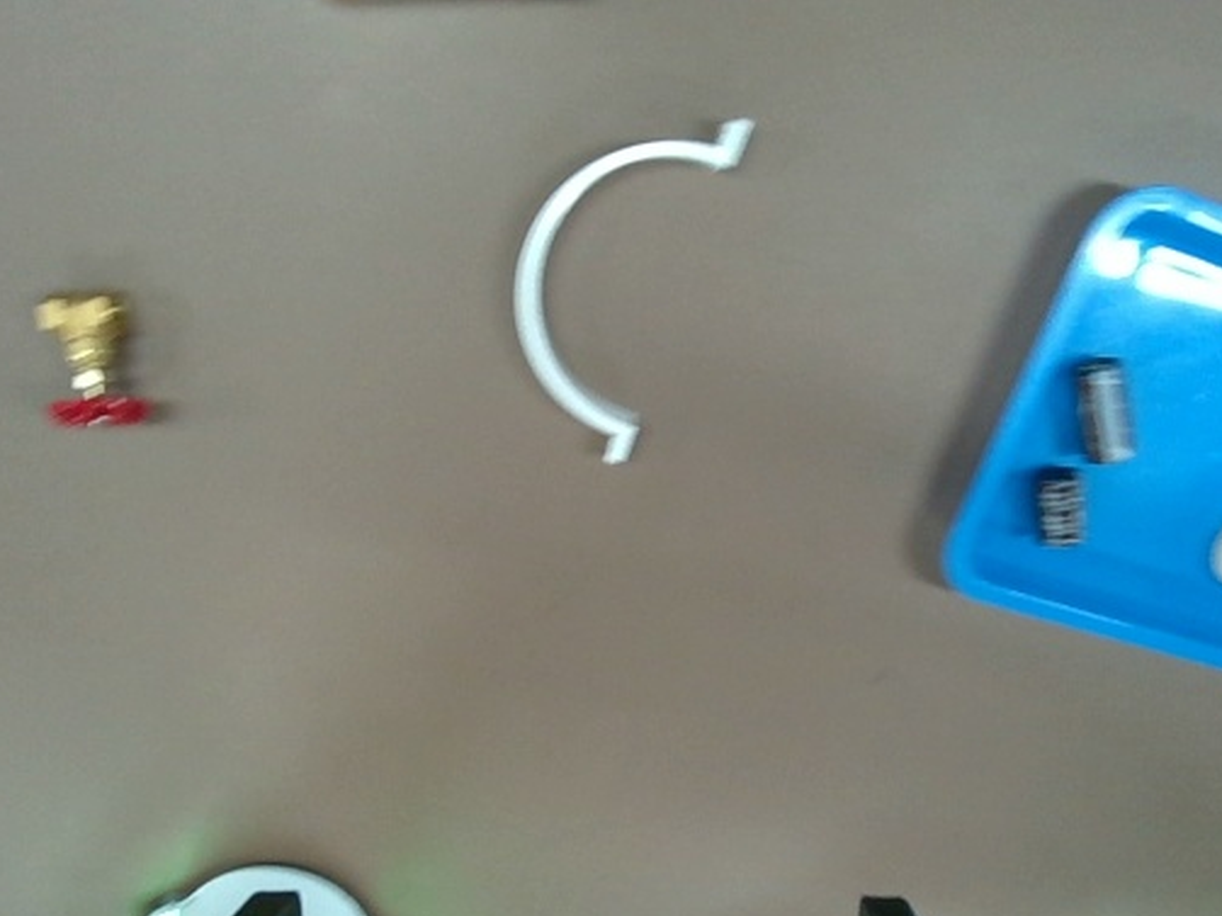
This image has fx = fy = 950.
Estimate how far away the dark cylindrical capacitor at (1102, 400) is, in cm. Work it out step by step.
True span ≈ 6.4 cm
Edges: (1097, 361), (1112, 462)
Span in pixels = √((1112 − 1097)² + (462 − 361)²) = 102 px
Depth = focal length × true span ÷ span in pixels = 950 × 6.4 ÷ 102 = 59.6 cm
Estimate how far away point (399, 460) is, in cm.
58.5
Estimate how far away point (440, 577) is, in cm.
61.9
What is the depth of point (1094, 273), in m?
0.566
